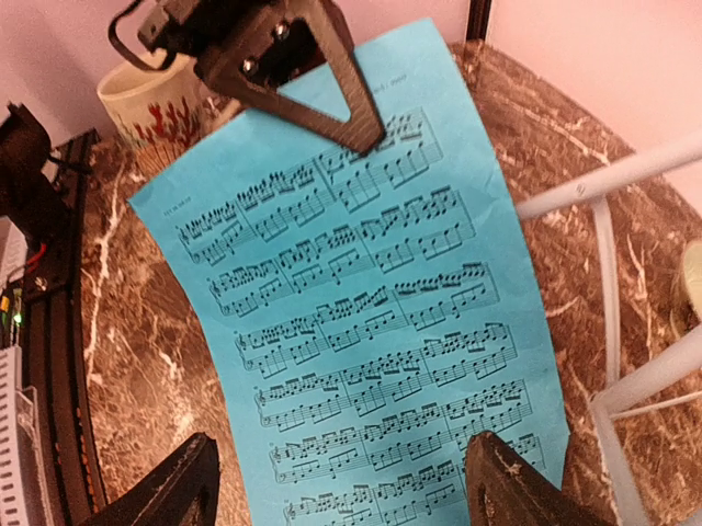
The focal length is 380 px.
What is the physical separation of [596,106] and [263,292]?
581 millimetres

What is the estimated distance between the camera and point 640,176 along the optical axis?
5.15 inches

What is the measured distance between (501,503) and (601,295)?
29.2 centimetres

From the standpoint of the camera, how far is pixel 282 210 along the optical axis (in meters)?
0.186

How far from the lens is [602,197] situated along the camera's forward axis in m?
0.161

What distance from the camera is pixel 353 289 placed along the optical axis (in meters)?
0.197

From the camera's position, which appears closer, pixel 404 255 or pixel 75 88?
pixel 404 255

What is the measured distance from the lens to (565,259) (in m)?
0.308

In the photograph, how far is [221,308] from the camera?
0.227 metres

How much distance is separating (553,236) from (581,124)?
248 mm

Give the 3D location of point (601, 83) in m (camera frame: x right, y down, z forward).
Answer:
(0.403, -0.279, 0.438)

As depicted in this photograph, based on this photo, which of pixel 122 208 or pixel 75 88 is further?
pixel 75 88

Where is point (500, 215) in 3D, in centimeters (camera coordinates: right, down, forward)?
(7.2, -2.2, 15.8)

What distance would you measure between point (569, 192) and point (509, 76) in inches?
17.68

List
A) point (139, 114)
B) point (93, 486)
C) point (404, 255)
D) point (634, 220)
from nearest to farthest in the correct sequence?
point (404, 255) → point (93, 486) → point (139, 114) → point (634, 220)

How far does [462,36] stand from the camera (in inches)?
24.86

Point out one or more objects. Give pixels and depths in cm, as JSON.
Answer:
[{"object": "blue sheet", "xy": [362, 285], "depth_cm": 19.4}]

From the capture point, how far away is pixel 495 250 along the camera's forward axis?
0.542ft
